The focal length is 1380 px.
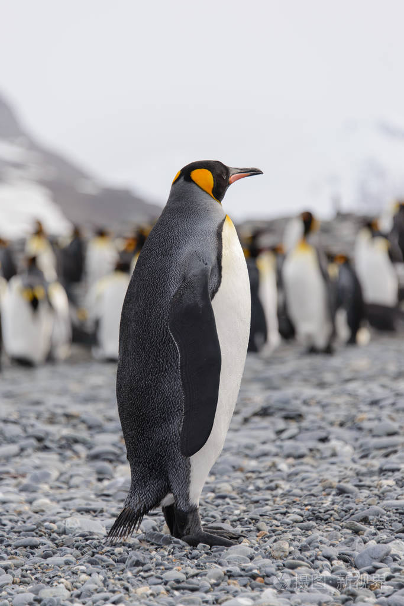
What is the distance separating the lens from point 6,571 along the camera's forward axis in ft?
15.7

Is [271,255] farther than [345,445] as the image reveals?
Yes

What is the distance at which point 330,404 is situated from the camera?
10.7 meters

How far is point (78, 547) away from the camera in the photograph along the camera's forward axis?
5.25 meters

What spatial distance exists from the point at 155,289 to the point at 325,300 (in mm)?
13494

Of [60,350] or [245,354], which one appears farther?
[60,350]

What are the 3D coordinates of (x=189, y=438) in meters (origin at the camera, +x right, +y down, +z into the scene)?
(-0.04, 0.49, 4.95)

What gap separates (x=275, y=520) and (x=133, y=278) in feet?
3.83

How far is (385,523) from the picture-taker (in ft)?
17.7

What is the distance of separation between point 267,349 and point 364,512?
14.7m

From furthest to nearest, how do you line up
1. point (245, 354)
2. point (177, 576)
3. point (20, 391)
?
1. point (20, 391)
2. point (245, 354)
3. point (177, 576)

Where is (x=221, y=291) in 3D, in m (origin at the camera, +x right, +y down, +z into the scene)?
(0.08, -0.04, 5.30)

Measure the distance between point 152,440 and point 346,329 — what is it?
1658 cm

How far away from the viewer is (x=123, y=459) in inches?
339

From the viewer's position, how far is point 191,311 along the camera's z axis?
16.3 ft

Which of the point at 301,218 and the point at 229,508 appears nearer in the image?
the point at 229,508

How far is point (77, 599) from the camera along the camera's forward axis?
4.20m

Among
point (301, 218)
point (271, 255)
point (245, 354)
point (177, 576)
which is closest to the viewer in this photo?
point (177, 576)

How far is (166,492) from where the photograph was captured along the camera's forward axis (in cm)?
527

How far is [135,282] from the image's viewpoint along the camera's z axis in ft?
18.1

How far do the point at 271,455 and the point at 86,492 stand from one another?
4.84ft

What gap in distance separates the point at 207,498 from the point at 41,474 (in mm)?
1221

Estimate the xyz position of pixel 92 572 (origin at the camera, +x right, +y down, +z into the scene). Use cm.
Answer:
(-37, 91, 464)
